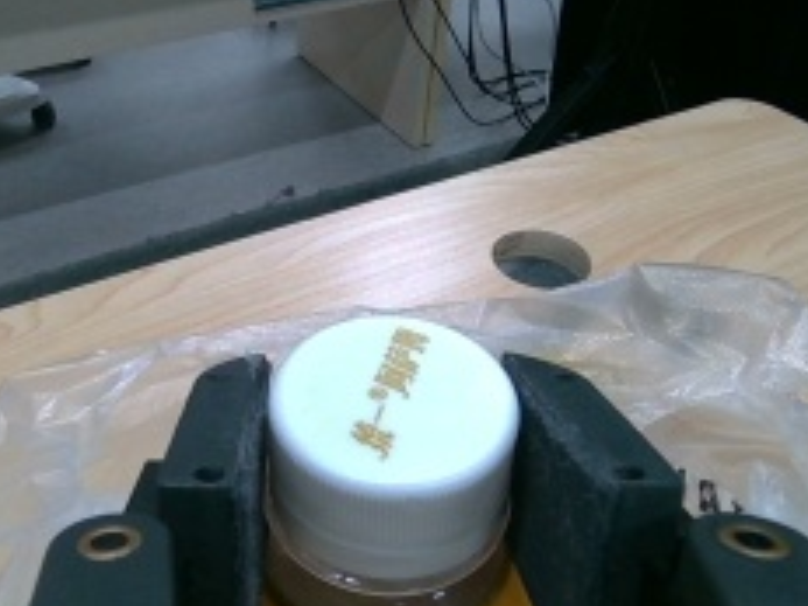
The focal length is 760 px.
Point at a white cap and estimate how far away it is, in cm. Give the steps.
Position in the image: (393, 411)
Endpoints: (271, 448), (512, 448)
Apparent span = 512 - 271 = 241 px
Actual span: about 2.8 cm
Depth = focal length * actual span / apparent span = 760 * 2.8 / 241 = 8.8 cm
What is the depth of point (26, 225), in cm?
147.9
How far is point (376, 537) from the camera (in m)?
0.085
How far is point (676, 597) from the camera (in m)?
0.070
